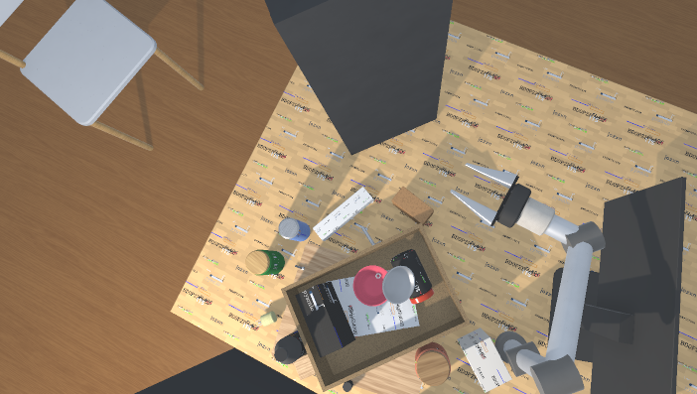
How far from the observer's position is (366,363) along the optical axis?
1.17 meters

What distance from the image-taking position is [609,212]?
43.02 inches

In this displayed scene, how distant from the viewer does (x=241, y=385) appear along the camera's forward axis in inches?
69.61

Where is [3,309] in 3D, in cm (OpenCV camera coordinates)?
(-162.3, 52.7, 229.8)

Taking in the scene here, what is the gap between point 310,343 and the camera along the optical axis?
1.17 metres

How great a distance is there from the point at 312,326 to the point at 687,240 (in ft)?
3.15

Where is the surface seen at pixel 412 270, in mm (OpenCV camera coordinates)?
(158, 180, 1163)

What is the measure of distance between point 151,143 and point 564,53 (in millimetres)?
1980

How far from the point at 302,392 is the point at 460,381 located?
97.3cm

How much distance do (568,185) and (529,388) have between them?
1.720 ft

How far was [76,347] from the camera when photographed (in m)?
2.22

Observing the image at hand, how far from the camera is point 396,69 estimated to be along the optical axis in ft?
2.88

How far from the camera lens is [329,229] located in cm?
126.2

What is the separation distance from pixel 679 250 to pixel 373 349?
73.5cm

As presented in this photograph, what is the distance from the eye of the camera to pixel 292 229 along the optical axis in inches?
46.28

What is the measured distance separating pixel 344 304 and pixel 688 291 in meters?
0.86

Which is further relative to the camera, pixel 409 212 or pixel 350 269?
pixel 350 269

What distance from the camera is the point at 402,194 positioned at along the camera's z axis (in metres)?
1.19

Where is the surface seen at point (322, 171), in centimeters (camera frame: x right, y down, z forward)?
(-7.3, -7.2, 132.5)
